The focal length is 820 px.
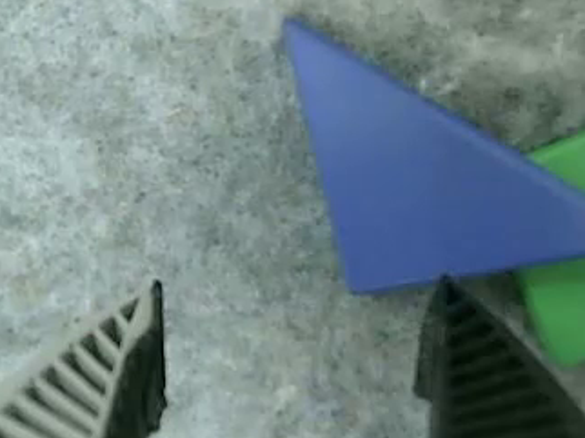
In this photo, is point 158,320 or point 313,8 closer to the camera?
point 158,320

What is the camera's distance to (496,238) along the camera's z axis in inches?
5.13

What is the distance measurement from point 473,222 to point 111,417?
65mm

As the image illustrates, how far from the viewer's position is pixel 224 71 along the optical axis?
14.6 centimetres

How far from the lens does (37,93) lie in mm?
146

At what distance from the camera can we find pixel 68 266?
14.9cm

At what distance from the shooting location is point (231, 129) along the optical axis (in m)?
0.147

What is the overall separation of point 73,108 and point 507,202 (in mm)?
77

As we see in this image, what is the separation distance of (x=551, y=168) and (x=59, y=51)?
0.289ft

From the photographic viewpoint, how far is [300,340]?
0.493ft

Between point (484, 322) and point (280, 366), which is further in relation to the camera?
point (280, 366)

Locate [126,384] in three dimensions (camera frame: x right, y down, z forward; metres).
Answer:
(-0.021, 0.021, 0.102)

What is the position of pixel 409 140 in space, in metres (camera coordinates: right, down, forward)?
(0.019, -0.013, 0.133)

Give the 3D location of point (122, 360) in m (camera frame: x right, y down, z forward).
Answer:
(-0.022, 0.018, 0.104)

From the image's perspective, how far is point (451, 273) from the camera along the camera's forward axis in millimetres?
133

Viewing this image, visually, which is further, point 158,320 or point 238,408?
point 238,408

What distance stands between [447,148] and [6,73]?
7.9 cm

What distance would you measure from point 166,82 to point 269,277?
40 millimetres

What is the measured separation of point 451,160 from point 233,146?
0.039m

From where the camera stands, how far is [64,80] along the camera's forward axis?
146mm

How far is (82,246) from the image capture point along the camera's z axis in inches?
5.84
